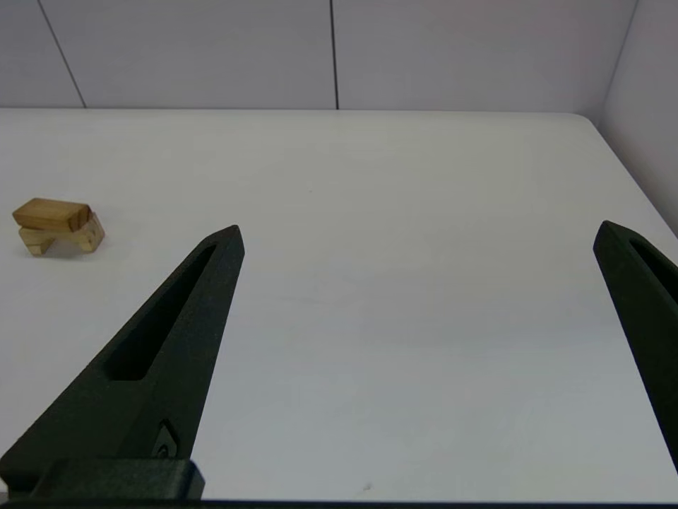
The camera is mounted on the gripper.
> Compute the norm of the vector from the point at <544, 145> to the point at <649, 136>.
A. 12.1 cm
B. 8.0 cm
A
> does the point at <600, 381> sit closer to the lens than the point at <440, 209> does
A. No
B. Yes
B
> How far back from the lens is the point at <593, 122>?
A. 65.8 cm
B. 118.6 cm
A
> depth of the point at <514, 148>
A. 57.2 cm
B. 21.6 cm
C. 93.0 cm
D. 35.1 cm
A
